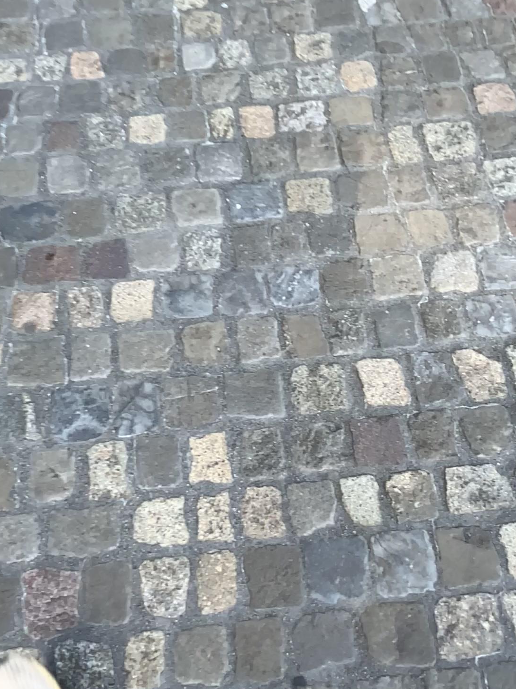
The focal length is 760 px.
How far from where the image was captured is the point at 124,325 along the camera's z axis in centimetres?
142

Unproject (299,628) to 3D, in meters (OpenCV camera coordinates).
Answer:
(0.06, 0.44, 1.20)

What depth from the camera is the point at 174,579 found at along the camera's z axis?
1.23 m

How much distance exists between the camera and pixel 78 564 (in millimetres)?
1235

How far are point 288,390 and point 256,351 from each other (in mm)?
96

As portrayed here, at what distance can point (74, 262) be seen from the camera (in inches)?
58.0

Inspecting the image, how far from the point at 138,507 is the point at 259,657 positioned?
0.30m

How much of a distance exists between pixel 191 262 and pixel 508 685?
90 cm

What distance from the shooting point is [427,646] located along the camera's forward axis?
47.0 inches

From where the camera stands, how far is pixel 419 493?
1.30m

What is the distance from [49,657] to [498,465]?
2.61 feet

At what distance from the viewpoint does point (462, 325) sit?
144cm

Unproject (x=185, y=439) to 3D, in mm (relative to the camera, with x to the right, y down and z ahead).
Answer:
(-128, 166, 1324)

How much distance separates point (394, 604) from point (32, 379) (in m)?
0.73

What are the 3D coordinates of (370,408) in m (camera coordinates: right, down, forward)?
(0.20, 0.11, 1.37)

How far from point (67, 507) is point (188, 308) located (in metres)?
0.42

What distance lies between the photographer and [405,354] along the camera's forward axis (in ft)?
4.63

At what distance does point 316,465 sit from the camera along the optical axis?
1.31m
